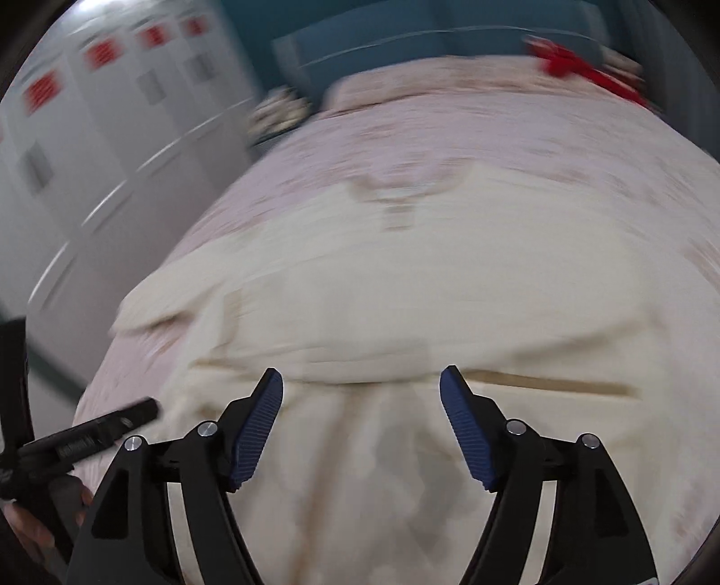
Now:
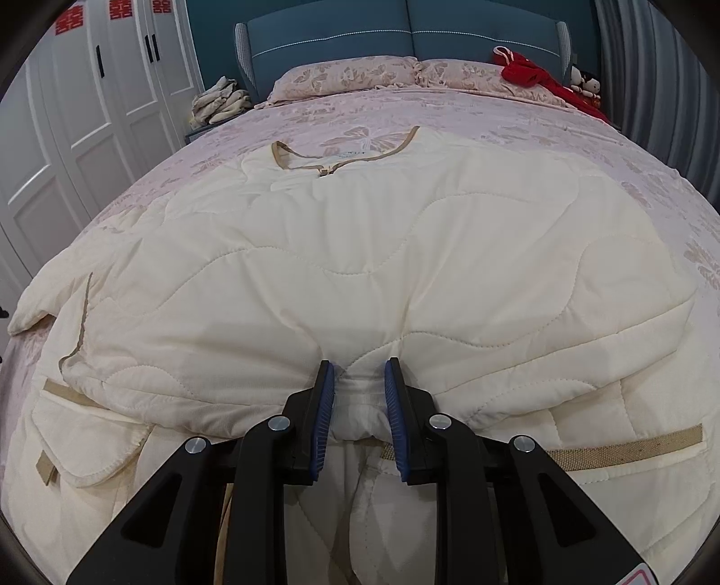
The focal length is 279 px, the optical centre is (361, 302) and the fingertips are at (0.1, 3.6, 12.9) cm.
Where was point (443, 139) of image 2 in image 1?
[491, 174]
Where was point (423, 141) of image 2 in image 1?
[476, 176]
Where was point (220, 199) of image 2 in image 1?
[321, 229]
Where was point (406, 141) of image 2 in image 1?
[463, 177]
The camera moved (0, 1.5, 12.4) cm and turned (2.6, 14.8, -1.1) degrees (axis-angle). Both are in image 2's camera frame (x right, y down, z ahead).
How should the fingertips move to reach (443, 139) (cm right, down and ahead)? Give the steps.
Match in image 1: (491, 174)
Lens distortion: too large to triangulate
Depth by eye ~ 24.5 cm
Right of the camera ~ 8.5 cm
Down from the camera ~ -16.9 cm
From the fingertips = (right, down, depth) - fingertips = (8.5, -16.9, 24.5) - (0.1, 3.6, 12.9) = (8.4, -20.5, 11.6) cm
Is that point where the fingertips would close? no
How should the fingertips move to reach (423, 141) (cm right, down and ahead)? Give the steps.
Match in image 1: (476, 176)
Lens distortion: too large to triangulate
Depth by eye ~ 25.2 cm
Right of the camera ~ 6.4 cm
Down from the camera ~ -16.9 cm
From the fingertips = (right, down, depth) - fingertips = (6.4, -16.9, 25.2) - (0.1, 3.6, 12.9) = (6.3, -20.5, 12.3) cm
Is that point where the fingertips would close? no
